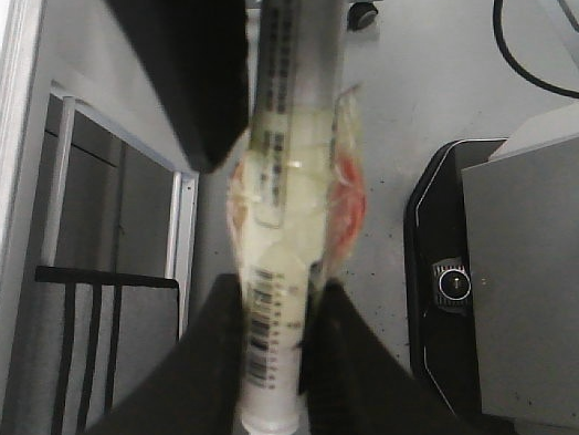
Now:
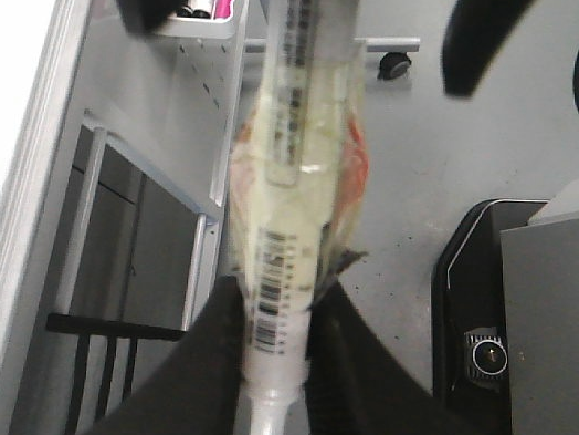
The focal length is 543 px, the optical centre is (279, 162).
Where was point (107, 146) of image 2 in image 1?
[77, 113]
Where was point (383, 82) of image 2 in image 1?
[352, 32]
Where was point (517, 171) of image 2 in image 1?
[481, 112]
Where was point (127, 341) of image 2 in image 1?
[112, 287]
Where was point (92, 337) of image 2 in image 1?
[77, 285]
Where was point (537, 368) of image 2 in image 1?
[495, 291]
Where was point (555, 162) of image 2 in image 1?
[517, 101]
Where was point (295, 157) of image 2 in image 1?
moved
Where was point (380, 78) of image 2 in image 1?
[349, 29]
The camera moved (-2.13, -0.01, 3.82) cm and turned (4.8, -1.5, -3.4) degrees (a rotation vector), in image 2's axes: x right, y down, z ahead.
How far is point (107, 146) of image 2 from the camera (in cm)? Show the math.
In image 1: (77, 113)
Lens distortion: small
With the camera's turn undone = (77, 113) rotated by (-4.8, 1.5, 3.4) degrees = (96, 148)
Parallax in x = 96 - 107 = -11 px
Pixels from centre = 96 - 279 = -183 px
Depth = (focal length * move right - pixels from centre * move ahead) / parallax = (543 * (-2.13) - (-183) * 3.82) / (-11) = (-1156.59 - (-699.06)) / (-11) = -457.53 / (-11) = 41.6 cm
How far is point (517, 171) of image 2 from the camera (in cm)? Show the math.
In image 1: (481, 112)
Lens distortion: small
With the camera's turn undone = (481, 112) rotated by (-4.8, 1.5, 3.4) degrees = (498, 170)
Parallax in x = 498 - 517 = -19 px
Pixels from centre = 498 - 279 = 219 px
Depth = (focal length * move right - pixels from centre * move ahead) / parallax = (543 * (-2.13) - 219 * 3.82) / (-19) = (-1156.59 - 836.58) / (-19) = -1993.17 / (-19) = 104.9 cm
